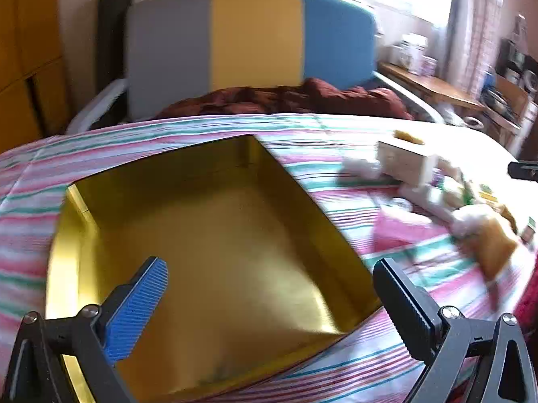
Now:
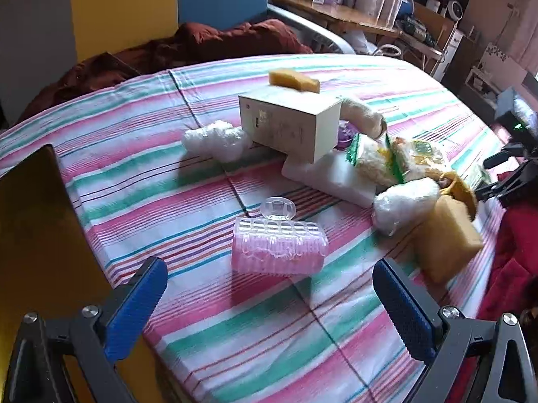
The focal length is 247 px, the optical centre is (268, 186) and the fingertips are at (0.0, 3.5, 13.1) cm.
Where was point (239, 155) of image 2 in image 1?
[377, 176]
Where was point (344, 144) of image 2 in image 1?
[435, 182]
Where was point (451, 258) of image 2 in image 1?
[499, 260]
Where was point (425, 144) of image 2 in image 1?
[486, 186]
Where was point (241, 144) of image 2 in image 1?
[378, 169]
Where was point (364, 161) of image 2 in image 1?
[447, 191]
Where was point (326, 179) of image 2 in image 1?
[425, 198]
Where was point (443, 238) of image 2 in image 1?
[494, 245]
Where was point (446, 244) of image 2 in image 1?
[495, 249]
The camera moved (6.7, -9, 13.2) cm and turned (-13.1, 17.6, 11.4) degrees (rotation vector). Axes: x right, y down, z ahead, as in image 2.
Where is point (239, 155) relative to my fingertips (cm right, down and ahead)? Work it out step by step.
In image 1: (377, 176)
Lens distortion: too large to triangulate
Depth ≈ 24.0 cm
Right of the camera = (x − centre x) × depth / focal length = (239 − 268) × 24.0 / 247 = -2.8 cm
Down from the camera = (y − centre y) × depth / focal length = (155 − 186) × 24.0 / 247 = -3.0 cm
From the fingertips = (right, down, depth) − fingertips = (-2.8, -3.0, 24.0) − (0.0, 3.5, 13.1) = (-2.8, -6.5, 10.9) cm
Would closing now pinch that exact spot? no
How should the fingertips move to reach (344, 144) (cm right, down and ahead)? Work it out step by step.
In image 1: (435, 182)
Lens distortion: too large to triangulate
Depth ≈ 27.2 cm
Right of the camera ≈ 8.7 cm
Down from the camera ≈ -4.9 cm
From the fingertips = (right, down, depth) − fingertips = (8.7, -4.9, 27.2) − (0.0, 3.5, 13.1) = (8.7, -8.4, 14.1) cm
Would closing now pinch that exact spot? no
